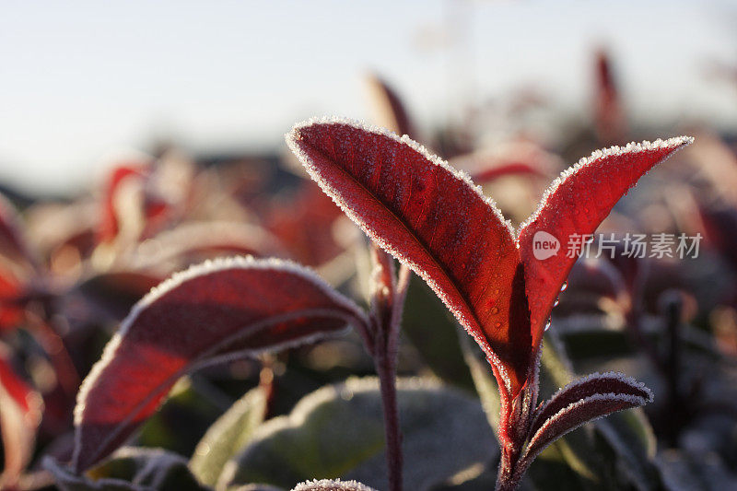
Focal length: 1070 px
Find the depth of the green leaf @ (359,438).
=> 22.3 centimetres.
